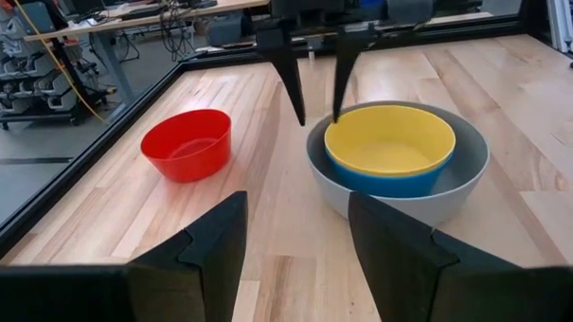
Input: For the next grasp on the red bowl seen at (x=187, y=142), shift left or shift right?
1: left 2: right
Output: 1
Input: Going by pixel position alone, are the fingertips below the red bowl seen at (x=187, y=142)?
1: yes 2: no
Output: 1
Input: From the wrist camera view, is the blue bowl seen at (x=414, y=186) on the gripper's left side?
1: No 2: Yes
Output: 1
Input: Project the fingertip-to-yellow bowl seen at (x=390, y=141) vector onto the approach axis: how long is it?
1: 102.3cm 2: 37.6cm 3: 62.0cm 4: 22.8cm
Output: 4
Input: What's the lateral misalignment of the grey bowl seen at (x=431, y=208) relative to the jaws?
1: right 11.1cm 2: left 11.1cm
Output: 1
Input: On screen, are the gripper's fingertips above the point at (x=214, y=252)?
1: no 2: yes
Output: 2
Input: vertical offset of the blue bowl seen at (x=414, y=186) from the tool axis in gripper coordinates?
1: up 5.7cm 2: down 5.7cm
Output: 2
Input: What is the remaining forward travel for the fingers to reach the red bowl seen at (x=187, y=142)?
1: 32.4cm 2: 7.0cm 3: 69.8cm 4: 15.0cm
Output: 1
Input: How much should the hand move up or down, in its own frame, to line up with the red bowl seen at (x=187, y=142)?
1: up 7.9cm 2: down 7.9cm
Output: 2
